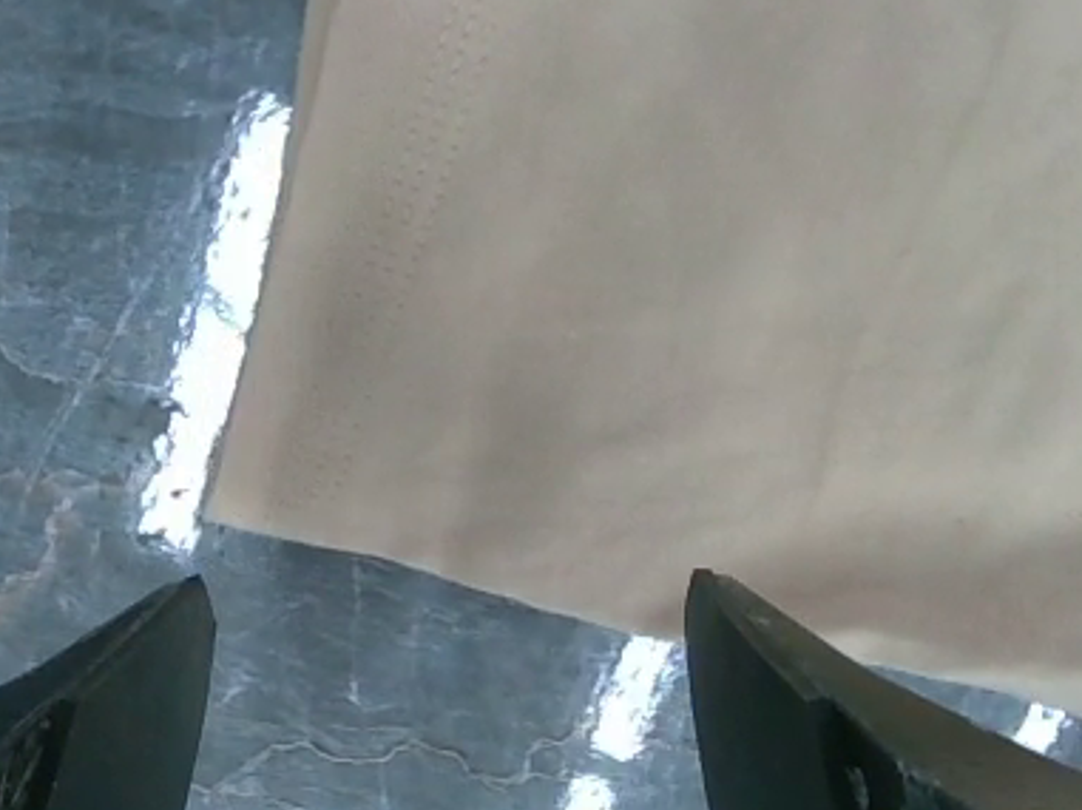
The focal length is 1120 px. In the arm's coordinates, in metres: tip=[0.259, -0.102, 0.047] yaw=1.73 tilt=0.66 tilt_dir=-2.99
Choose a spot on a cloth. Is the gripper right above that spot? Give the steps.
Cloth: at (816, 197)
Going straight down, the gripper lands at: (445, 535)
Gap right in the picture ≈ 0.057 m
Gap up in the picture ≈ 0.055 m
Picture right, in the arm's axes = (cos(yaw), sin(yaw)) = (cos(1.73), sin(1.73)) = (-0.159, 0.987)
Picture up, in the arm's axes = (-sin(yaw), cos(yaw)) = (-0.987, -0.159)
Move = gap right × picture right + gap up × picture up = 0.057 × (-0.159, 0.987) + 0.055 × (-0.987, -0.159) = (-0.063, 0.048) m
Goal = tip + move = (0.259, -0.102) + (-0.063, 0.048) = (0.196, -0.054) m
Length of the move = √((-0.063)² + 0.048²) = 0.079 m
Lined up (within 0.02 m)? 0.079 ≥ 0.02, so no
